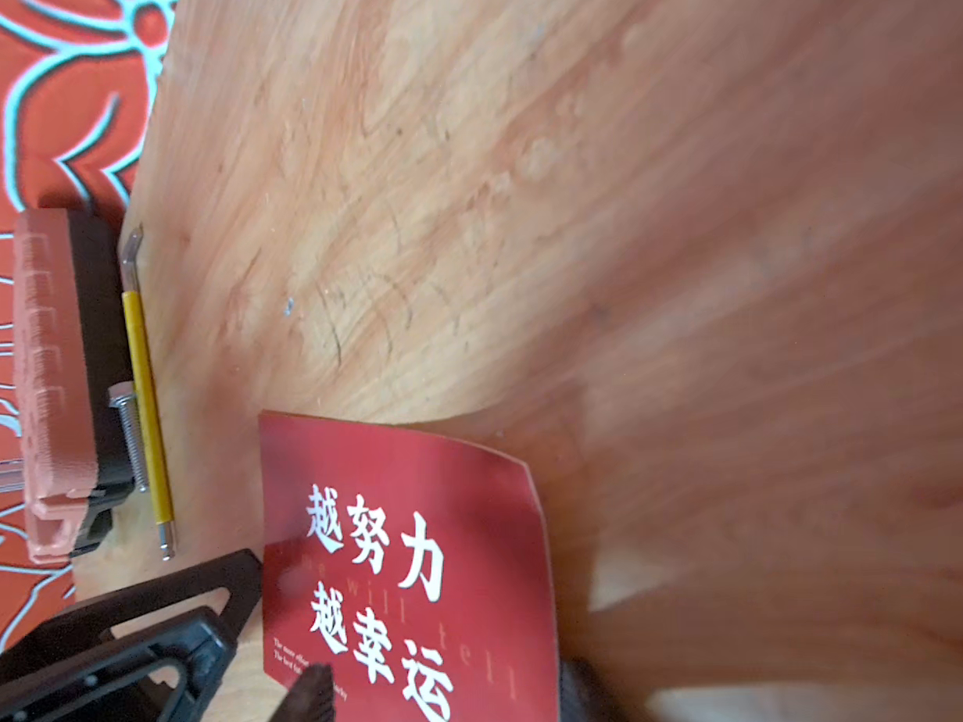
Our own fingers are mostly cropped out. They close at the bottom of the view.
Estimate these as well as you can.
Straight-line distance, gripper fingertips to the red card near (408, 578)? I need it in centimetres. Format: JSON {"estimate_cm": 4.1}
